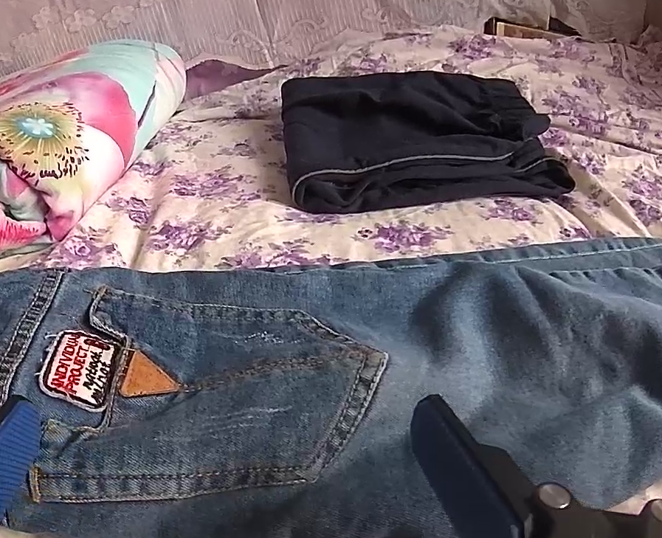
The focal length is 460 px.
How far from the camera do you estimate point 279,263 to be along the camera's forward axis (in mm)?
294

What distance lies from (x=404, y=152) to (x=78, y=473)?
1.114 feet

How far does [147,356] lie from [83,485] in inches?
2.50

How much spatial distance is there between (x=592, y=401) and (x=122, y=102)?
0.452 metres

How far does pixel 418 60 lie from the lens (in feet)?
1.780

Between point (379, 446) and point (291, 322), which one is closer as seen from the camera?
point (379, 446)

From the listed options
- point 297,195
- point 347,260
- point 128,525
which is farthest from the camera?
point 297,195

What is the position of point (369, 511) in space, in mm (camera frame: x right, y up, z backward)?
(16, -77, -131)

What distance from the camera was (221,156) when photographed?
458 mm

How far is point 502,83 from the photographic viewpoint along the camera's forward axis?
455mm

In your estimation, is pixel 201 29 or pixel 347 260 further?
pixel 201 29

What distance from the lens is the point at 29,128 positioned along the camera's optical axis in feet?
0.908

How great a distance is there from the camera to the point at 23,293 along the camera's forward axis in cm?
16.8

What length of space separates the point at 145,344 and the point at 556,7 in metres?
0.752

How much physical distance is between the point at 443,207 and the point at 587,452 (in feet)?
0.821

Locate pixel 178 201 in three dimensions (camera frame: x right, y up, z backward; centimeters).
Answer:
(-12.8, 5.9, -36.9)

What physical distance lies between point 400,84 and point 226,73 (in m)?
0.314

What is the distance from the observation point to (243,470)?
0.134m

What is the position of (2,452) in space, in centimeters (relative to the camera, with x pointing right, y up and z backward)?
(-6.9, -4.1, -7.4)

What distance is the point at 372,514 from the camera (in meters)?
0.131

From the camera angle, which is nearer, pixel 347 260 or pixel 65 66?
pixel 347 260

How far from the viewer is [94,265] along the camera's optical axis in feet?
0.910

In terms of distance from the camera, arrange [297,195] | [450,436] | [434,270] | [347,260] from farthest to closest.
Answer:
[297,195], [347,260], [434,270], [450,436]
